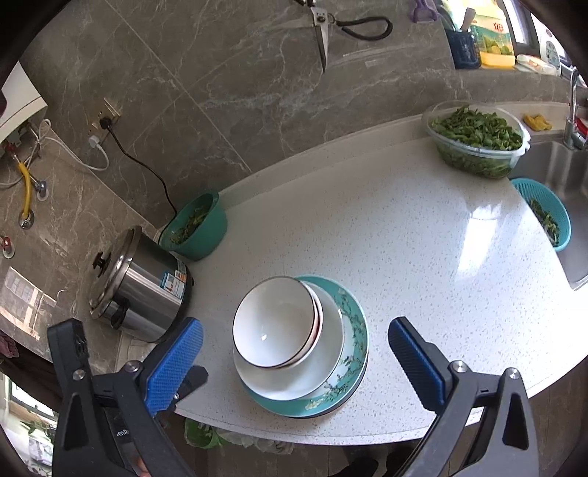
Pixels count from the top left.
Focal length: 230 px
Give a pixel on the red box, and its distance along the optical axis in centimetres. I don't see any red box in this image.
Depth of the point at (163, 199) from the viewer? 64.5 cm
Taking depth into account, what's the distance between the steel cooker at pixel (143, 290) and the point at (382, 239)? 50.2 cm
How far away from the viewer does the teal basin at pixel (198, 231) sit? 55.8 cm
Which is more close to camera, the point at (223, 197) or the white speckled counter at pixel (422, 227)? the white speckled counter at pixel (422, 227)
